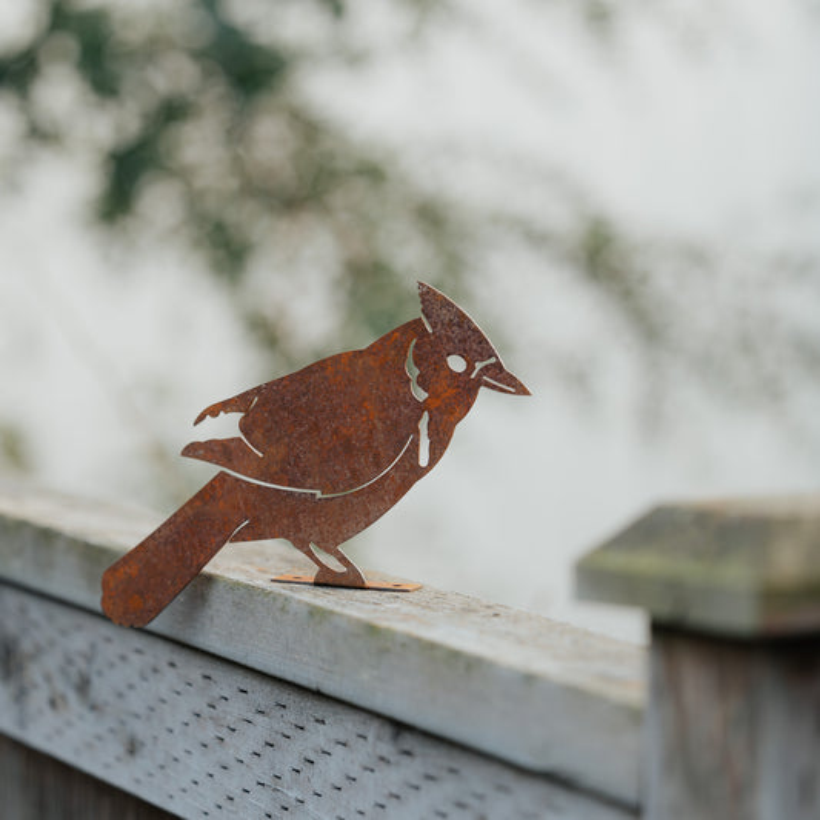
In real life, the metal base plate at pixel (x=366, y=583) is about 0.068 m long.
Lengthwise, the rusty metal bird silhouette at pixel (x=317, y=456) comes in at around 0.207 m.
The distance of the metal base plate at pixel (x=366, y=583) from the rusty metal bird silhouette at pixel (x=317, y=456) is about 0.067 m.
